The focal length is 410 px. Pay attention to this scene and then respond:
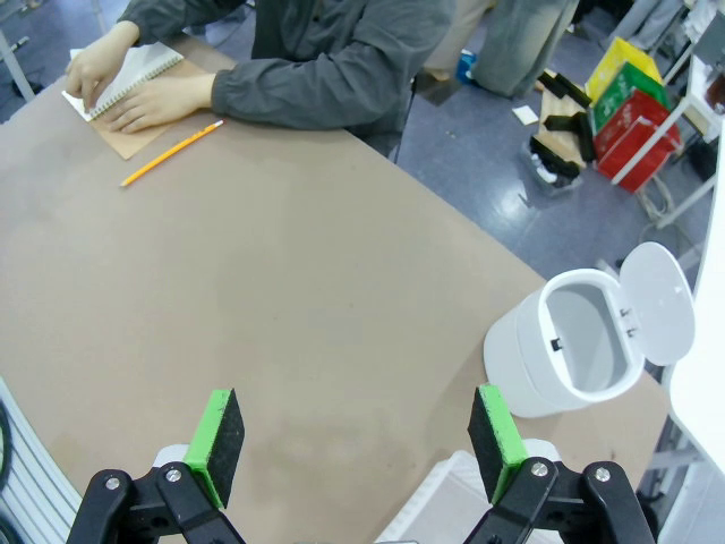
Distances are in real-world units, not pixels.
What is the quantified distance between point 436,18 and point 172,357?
55.1 centimetres

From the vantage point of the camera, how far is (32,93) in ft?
4.633

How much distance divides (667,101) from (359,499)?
7.417 feet

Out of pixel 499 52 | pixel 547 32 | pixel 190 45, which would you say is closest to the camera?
pixel 190 45

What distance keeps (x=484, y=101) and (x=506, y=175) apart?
19.49 inches

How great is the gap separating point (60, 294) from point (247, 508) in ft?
1.159

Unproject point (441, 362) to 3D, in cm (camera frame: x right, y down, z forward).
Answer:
(9.0, 9.1, 46.5)

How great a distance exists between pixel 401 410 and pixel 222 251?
0.930 ft

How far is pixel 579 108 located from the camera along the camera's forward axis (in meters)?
2.039

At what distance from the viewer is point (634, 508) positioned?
0.070 m

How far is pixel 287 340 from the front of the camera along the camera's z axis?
452mm

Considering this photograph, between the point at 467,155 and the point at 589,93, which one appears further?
the point at 589,93

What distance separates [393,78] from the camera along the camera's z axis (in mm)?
534

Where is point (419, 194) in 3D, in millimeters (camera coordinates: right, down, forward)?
(78, -123, 554)

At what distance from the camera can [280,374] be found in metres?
0.437

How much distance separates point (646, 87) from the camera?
1586mm

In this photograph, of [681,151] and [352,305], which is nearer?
[352,305]

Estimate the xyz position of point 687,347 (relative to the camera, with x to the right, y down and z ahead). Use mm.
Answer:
(281, 55, 275)

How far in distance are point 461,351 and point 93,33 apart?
2747mm

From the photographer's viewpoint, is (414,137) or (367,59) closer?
(367,59)

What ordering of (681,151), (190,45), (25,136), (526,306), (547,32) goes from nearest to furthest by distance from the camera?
(526,306)
(25,136)
(190,45)
(547,32)
(681,151)

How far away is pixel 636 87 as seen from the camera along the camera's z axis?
1.514 meters

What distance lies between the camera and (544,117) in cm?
195.2
